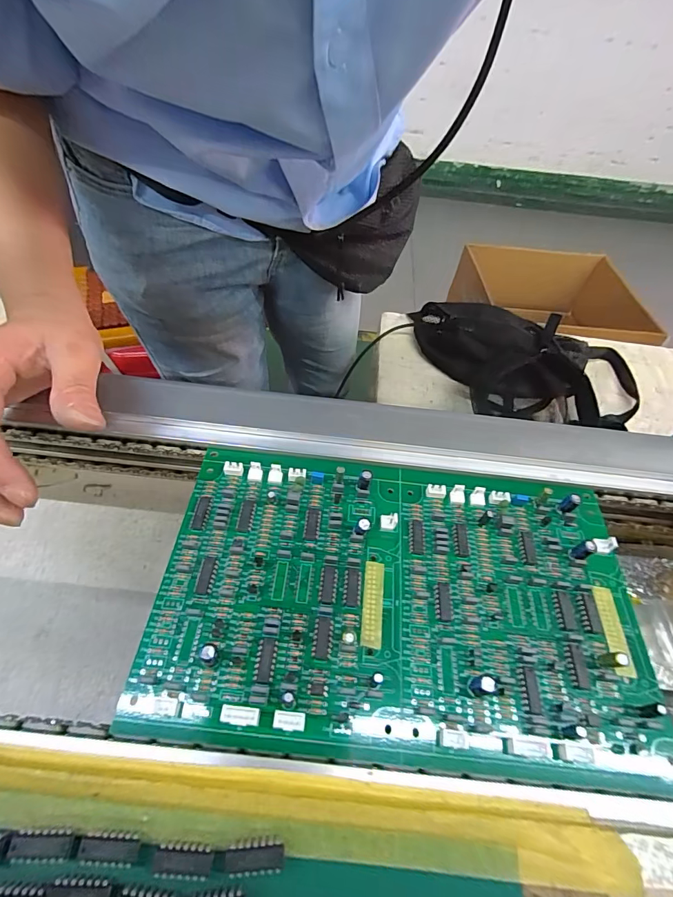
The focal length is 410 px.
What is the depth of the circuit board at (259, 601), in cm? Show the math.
Edges: (243, 455), (243, 748)
Physical size ≈ 15.2 cm
Apparent size = 748 − 455 = 293 px
Depth = focal length × physical size ÷ apparent size = 410 × 15.2 ÷ 293 = 21.3 cm
